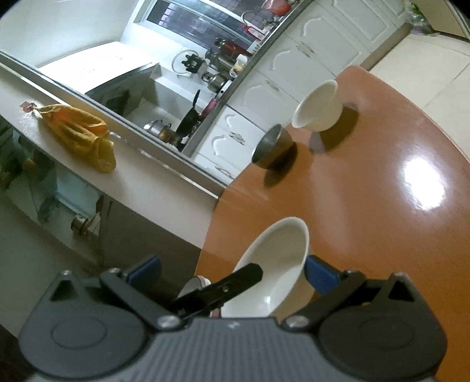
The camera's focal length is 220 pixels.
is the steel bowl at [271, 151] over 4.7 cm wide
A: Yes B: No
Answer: A
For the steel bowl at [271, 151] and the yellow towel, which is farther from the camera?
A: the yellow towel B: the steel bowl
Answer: A
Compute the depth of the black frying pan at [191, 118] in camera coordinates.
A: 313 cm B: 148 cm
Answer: B
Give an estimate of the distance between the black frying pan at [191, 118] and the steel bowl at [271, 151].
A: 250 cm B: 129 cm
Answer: B
